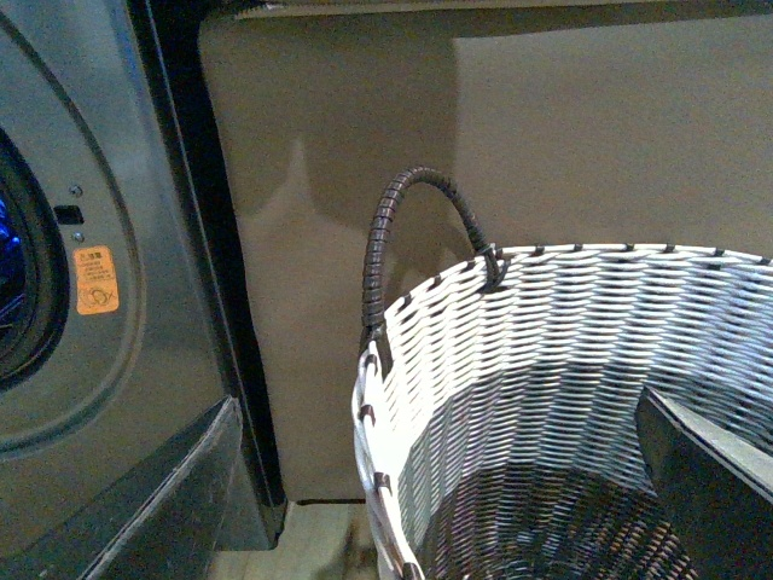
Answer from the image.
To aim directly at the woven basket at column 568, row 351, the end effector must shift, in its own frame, down.
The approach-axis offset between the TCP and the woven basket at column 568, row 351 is 0.284 metres.
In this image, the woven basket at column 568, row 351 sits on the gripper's right.
